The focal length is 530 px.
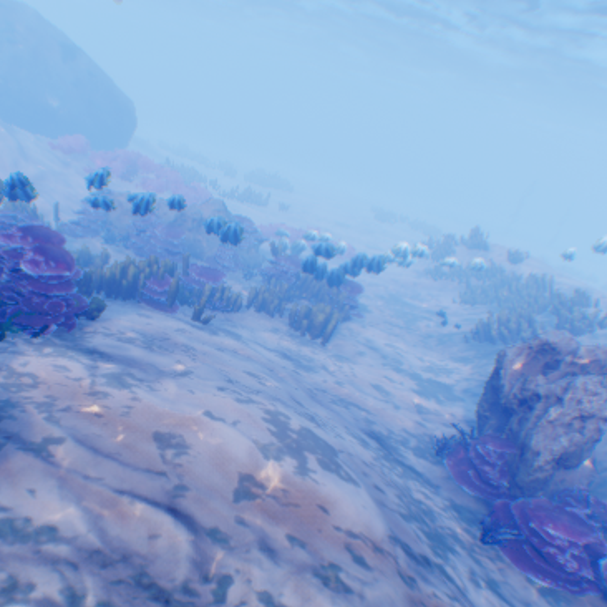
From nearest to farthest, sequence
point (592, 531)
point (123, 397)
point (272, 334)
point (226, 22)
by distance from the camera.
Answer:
point (123, 397)
point (592, 531)
point (272, 334)
point (226, 22)

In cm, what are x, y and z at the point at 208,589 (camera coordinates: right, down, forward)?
(-64, 194, 331)

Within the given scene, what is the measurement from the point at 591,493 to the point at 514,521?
1788 mm

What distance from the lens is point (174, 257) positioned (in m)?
15.8

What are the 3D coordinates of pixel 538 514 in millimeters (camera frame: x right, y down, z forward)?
(3170, 2964, 7598)

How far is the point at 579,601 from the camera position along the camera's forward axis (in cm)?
716

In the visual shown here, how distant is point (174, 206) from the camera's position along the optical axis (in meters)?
10.3

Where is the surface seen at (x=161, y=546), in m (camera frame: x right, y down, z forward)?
(-1.01, 1.75, 3.50)

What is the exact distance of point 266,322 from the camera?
13661 mm

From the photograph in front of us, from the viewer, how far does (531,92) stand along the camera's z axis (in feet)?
189

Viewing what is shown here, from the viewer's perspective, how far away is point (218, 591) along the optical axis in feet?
10.9

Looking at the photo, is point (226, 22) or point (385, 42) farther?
point (226, 22)

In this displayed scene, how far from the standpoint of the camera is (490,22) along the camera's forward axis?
37.0 metres

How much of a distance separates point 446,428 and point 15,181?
9.21 m

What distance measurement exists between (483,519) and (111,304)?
7447mm

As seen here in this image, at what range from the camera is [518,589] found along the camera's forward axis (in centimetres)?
683

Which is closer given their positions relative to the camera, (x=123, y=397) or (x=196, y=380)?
(x=123, y=397)

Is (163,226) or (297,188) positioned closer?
(163,226)

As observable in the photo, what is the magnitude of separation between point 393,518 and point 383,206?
5108 cm

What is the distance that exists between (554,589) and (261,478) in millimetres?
4937

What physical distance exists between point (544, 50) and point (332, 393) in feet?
124

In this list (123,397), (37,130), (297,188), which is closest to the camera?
(123,397)

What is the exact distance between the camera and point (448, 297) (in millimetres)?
21495
